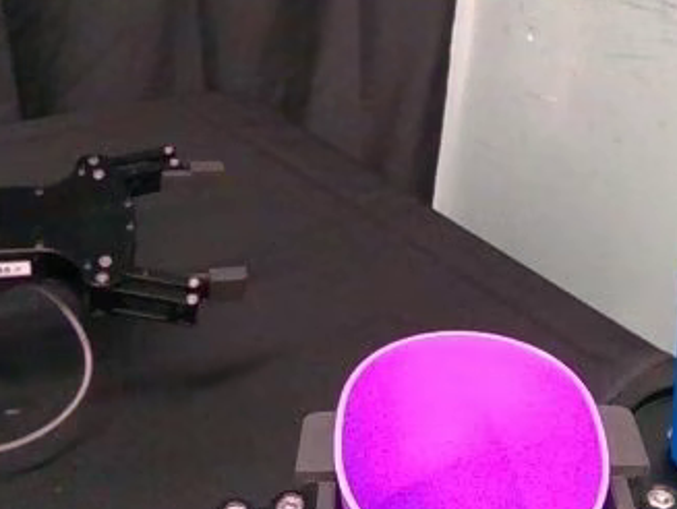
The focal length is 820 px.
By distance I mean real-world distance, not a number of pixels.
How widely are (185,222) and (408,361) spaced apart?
0.521 meters

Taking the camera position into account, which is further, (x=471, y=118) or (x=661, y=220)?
(x=471, y=118)

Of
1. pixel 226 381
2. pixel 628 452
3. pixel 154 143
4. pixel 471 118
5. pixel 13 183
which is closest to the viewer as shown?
pixel 628 452

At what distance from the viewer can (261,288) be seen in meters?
0.585

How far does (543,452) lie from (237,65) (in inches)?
32.15

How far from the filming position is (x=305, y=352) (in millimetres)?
524

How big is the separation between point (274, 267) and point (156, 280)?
0.209 m

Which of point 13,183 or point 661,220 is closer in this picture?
point 13,183

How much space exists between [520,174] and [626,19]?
254mm

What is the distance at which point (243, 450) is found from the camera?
0.451 meters

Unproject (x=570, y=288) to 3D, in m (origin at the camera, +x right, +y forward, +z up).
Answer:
(0.287, 0.994, -0.042)

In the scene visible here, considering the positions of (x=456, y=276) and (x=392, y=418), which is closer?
(x=392, y=418)

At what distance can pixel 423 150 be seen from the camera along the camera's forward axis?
1.042 m

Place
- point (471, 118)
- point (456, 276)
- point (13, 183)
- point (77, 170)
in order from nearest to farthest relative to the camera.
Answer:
point (77, 170), point (456, 276), point (13, 183), point (471, 118)

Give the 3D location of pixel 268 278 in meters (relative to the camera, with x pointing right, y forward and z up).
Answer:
(-0.049, 0.596, -0.016)

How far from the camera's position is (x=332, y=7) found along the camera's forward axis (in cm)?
93.5

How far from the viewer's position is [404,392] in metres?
0.166

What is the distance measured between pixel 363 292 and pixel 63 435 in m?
0.219

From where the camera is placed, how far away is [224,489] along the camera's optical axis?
42.8 centimetres

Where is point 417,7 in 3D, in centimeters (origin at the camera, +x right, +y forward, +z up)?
(9.4, 94.3, 29.4)

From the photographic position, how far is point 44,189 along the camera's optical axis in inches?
16.74

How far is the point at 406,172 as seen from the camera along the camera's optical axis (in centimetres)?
105.5

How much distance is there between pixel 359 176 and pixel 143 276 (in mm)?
370
